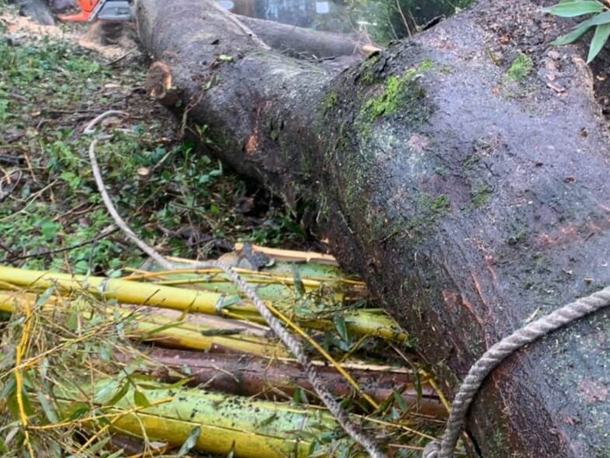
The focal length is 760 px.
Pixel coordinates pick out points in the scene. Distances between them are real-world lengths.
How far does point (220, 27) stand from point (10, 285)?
2.13m

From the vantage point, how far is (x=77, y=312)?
2.08m

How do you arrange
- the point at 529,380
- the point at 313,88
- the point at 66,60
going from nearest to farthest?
the point at 529,380 → the point at 313,88 → the point at 66,60

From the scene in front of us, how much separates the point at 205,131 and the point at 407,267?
83.6 inches

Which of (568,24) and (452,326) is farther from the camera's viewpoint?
(568,24)

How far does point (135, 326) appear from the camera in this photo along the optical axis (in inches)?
88.3

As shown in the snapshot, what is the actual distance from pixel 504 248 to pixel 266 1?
849 centimetres

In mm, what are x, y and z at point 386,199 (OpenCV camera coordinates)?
(196, -69, 1799)

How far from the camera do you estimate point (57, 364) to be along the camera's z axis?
76.4 inches

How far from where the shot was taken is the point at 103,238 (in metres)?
3.36

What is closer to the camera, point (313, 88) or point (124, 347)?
point (124, 347)

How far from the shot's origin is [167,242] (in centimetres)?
340

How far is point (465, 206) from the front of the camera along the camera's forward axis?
1.60 metres

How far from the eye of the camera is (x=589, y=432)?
1103mm

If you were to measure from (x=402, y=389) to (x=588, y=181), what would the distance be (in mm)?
750

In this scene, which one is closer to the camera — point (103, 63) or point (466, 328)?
point (466, 328)

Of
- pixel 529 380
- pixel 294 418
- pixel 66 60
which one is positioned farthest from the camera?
pixel 66 60

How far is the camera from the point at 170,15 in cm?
470

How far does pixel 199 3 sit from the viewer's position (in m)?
4.87

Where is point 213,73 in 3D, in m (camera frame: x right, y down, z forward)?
(-0.42, -0.73, 3.62)

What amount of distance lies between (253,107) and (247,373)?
1.49m

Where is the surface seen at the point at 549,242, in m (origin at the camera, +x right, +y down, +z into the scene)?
(0.46, 0.03, 1.41)

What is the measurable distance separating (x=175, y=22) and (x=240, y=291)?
2711 mm
